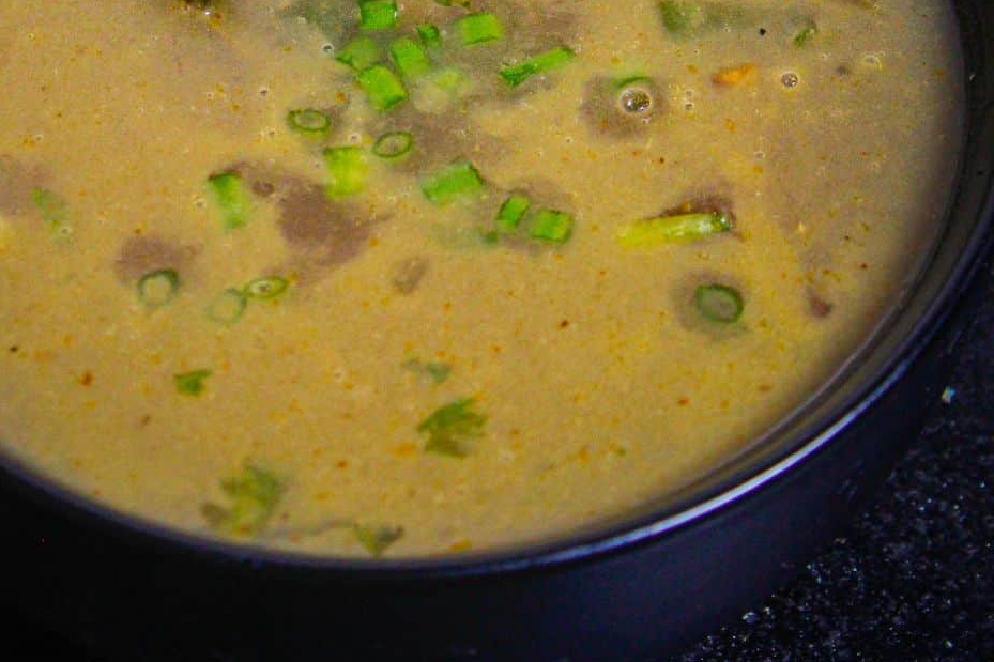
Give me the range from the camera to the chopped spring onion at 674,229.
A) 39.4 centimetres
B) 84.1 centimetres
A)

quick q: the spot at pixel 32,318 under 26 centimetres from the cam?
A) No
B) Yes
A)

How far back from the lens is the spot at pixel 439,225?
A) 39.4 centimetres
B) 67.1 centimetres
A)

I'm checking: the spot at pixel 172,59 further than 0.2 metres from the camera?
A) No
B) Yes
B)

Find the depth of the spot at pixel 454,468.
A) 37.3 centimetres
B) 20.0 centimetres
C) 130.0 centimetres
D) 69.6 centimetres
A)

